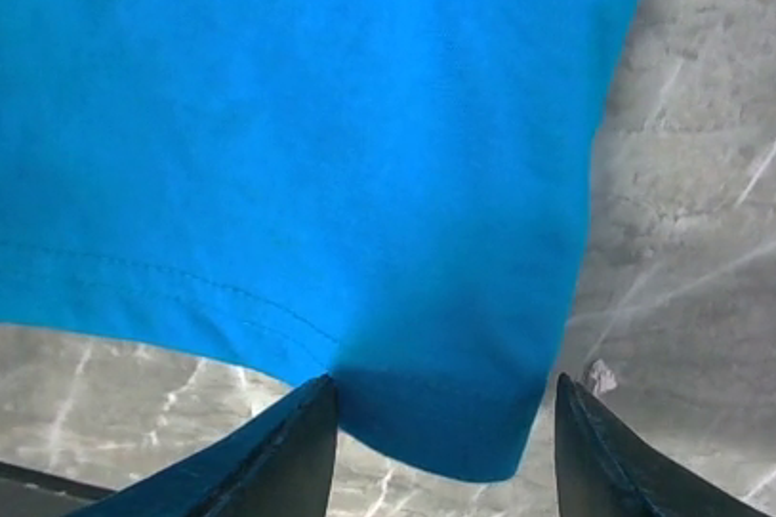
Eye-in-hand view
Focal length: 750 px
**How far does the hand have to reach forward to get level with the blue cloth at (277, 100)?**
approx. 0.036 m

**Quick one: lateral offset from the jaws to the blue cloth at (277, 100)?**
left by 0.030 m

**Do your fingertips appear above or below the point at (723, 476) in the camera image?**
above

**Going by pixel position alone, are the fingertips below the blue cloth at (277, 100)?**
yes

